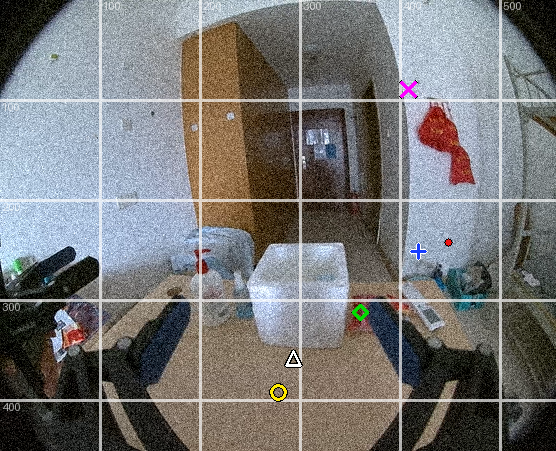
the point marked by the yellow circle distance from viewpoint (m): 0.30
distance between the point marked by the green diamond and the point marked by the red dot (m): 1.56
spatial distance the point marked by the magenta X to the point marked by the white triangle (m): 1.72
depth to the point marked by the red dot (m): 1.36
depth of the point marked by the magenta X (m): 1.04
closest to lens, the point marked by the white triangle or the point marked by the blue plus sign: point marked by the white triangle
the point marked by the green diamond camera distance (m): 0.42
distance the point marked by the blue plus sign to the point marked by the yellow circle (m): 1.63
